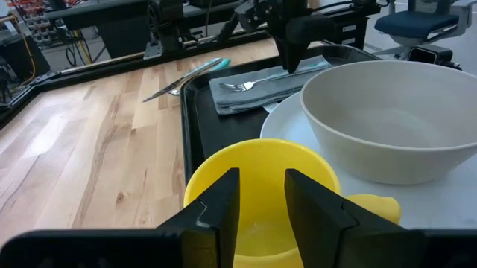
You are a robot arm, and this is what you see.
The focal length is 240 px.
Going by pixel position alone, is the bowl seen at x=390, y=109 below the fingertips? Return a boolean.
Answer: False
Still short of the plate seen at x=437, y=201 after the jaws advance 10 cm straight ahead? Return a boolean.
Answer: False
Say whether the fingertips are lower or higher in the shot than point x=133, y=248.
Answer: Higher
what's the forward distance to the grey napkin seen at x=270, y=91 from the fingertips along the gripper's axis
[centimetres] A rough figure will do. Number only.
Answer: 31
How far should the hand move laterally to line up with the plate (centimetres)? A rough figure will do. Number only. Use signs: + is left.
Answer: -16
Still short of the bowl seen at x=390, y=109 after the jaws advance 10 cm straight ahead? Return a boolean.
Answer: True
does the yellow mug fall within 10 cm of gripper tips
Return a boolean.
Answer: True
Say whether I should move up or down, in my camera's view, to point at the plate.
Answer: down
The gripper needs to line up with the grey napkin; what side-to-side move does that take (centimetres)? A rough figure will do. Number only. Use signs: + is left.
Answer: -4
